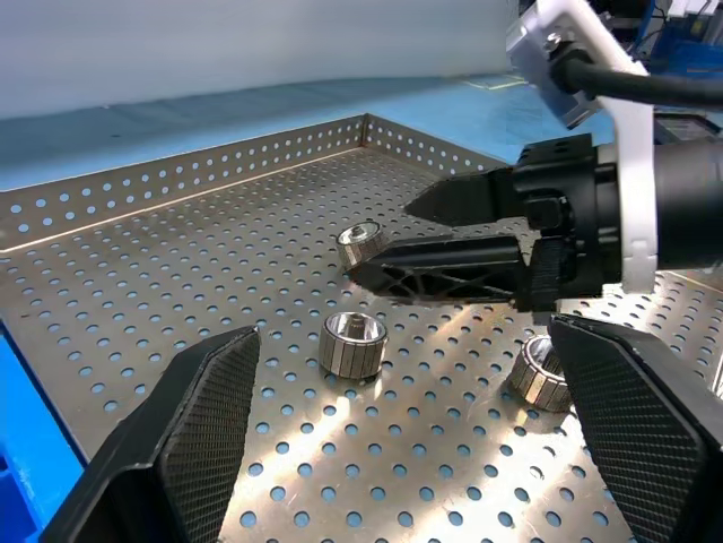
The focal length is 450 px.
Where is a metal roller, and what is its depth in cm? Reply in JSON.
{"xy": [353, 342], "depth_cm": 22.8}
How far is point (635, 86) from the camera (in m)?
0.117
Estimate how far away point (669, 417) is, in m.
0.065
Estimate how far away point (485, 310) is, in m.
0.298
